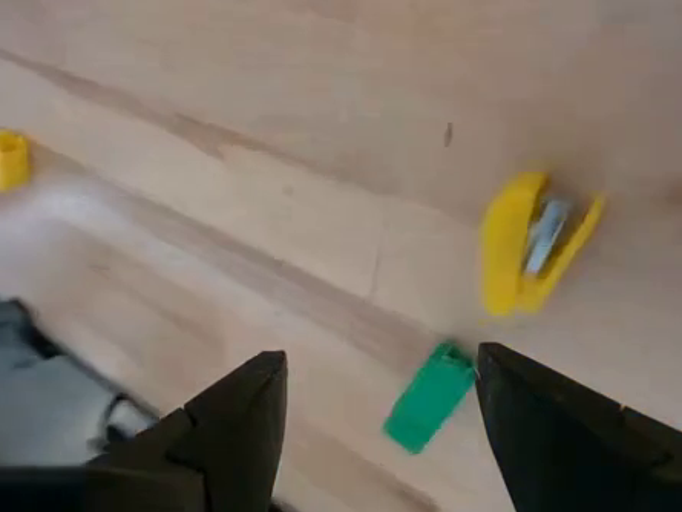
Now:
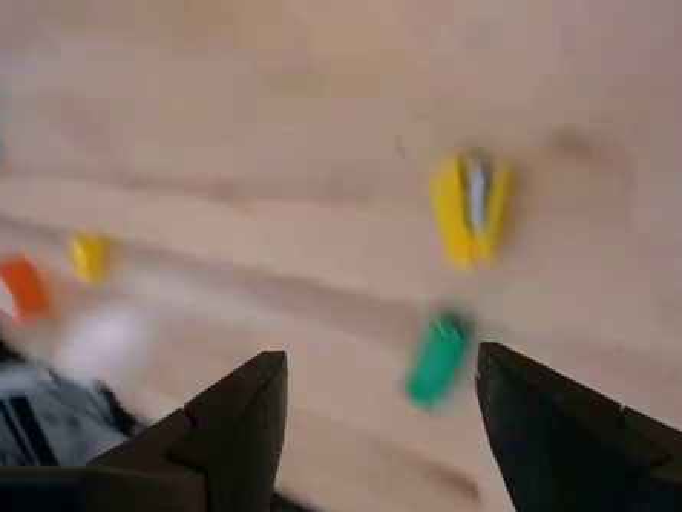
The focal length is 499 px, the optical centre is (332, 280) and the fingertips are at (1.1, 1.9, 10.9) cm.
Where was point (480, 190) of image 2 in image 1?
[552, 233]
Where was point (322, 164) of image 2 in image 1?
[337, 131]
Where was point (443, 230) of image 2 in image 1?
[487, 266]
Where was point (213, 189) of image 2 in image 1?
[179, 121]
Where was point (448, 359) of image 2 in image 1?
[451, 400]
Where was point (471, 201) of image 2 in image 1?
[536, 241]
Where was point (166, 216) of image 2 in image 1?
[108, 136]
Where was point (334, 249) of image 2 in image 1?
[330, 236]
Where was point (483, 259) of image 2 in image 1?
[527, 314]
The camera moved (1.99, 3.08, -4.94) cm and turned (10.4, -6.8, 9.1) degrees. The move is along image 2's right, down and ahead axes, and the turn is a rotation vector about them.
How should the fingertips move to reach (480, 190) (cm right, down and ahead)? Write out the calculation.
Same point in image 1: (552, 233)
Lens distortion: small
Corrected for the turn = (552, 233) rotated by (-10.4, 6.8, -9.1) degrees = (621, 282)
Shift in x = 621 - 480 = 141 px
Pixels from centre = 621 - 332 = 289 px
Depth = (focal length * move right - pixels from centre * move ahead) / shift = (499 * 1.99 - 289 * (-4.94)) / 141 = (993.01 - (-1427.66)) / 141 = 2420.67 / 141 = 17.2 cm
Right of the camera = (x - centre x) * depth / focal length = (480 - 332) * 17.2 / 499 = 5.1 cm
Down from the camera = (y - centre y) * depth / focal length = (190 - 280) * 17.2 / 499 = -3.1 cm
Offset = (right, down, depth) - fingertips = (5.1, -3.1, 17.2) - (1.1, 1.9, 10.9) = (4.0, -5.0, 6.3) cm
Between the fingers? no
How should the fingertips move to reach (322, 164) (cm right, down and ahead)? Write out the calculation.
Same point in image 1: (337, 131)
Lens distortion: small
Corrected for the turn = (337, 131) rotated by (-10.4, 6.8, -9.1) degrees = (379, 221)
Shift in x = 379 - 322 = 57 px
Pixels from centre = 379 - 332 = 47 px
Depth = (focal length * move right - pixels from centre * move ahead) / shift = (499 * 1.99 - 47 * (-4.94)) / 57 = (993.01 - (-232.18)) / 57 = 1225.19 / 57 = 21.5 cm
Right of the camera = (x - centre x) * depth / focal length = (322 - 332) * 21.5 / 499 = -0.4 cm
Down from the camera = (y - centre y) * depth / focal length = (164 - 280) * 21.5 / 499 = -5.0 cm
Offset = (right, down, depth) - fingertips = (-0.4, -5.0, 21.5) - (1.1, 1.9, 10.9) = (-1.5, -6.9, 10.6) cm
Between the fingers? no
